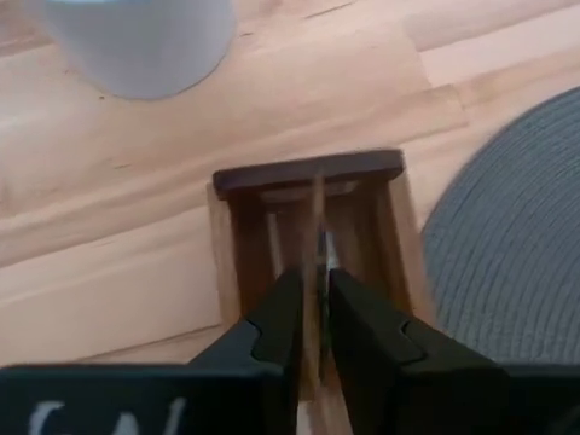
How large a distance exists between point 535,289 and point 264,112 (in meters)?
0.168

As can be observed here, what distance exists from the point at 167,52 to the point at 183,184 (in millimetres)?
63

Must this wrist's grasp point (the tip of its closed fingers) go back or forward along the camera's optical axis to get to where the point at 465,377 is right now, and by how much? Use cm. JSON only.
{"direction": "back", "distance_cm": 6.7}

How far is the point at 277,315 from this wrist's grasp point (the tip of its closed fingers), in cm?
3.5

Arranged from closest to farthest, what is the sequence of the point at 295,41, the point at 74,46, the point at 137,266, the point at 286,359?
the point at 286,359, the point at 74,46, the point at 137,266, the point at 295,41

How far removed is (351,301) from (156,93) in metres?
0.166

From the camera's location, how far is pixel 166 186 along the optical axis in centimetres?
20.0

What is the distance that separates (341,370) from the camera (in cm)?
9.2

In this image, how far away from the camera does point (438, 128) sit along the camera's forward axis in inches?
8.49

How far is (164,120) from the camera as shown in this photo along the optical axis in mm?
207

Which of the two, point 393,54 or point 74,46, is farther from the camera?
point 393,54

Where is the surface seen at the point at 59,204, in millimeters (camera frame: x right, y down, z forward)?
(-117, -6, 195)

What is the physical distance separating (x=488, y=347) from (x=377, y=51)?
0.551ft

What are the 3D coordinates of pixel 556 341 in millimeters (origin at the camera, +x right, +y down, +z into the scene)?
(133, 62, 196)

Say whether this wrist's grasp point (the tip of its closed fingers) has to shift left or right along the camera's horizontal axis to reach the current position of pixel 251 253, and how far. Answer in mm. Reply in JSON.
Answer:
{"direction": "left", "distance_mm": 24}

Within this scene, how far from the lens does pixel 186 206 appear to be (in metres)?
0.199

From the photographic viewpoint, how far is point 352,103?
21.5 centimetres

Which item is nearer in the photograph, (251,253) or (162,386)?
(162,386)

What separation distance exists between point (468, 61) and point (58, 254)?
0.244 metres

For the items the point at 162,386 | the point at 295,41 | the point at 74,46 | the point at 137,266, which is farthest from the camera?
the point at 295,41

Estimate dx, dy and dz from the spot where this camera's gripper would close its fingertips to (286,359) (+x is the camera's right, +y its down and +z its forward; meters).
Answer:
(-0.008, 0.002, -0.048)

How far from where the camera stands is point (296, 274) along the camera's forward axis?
101 millimetres

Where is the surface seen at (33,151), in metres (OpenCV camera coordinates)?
(-0.134, -0.034, 0.199)

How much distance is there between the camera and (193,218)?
7.81 inches

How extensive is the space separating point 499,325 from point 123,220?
196mm

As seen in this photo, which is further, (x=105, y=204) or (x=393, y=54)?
(x=393, y=54)

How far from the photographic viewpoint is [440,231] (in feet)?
0.667
